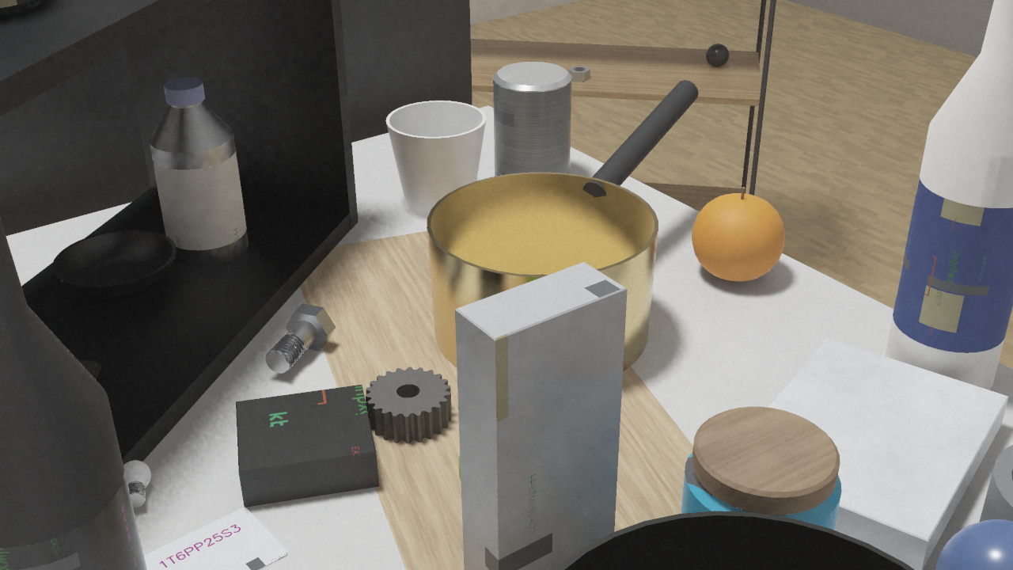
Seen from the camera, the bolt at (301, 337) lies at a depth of 0.83 m.
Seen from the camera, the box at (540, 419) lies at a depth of 0.58 m.
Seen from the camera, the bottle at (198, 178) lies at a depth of 0.90 m.
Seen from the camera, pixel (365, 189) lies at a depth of 1.10 m.
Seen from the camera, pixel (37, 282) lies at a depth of 0.92 m.
